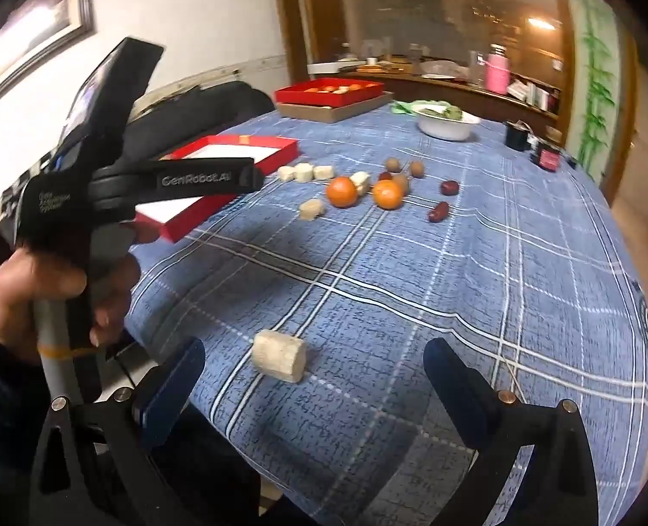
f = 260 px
Query: Can you tell how much farther the camera is from the surface at [316, 301] than from the surface at [124, 189]? Reply in plain English.
Result: 108 mm more distance.
Query: Can you tell how much farther the camera is from the surface at [422, 291] than from the surface at [491, 347]? Reply in plain English.
Result: 44 mm more distance.
Query: Can you tell how much farther the camera is from the surface at [313, 210] than from the surface at [319, 293]? Reply in plain English.
Result: 69 mm more distance.
Query: Need depth of the surface at [316, 198] from the camera. Reply in plain English.
Result: That's 307 mm.
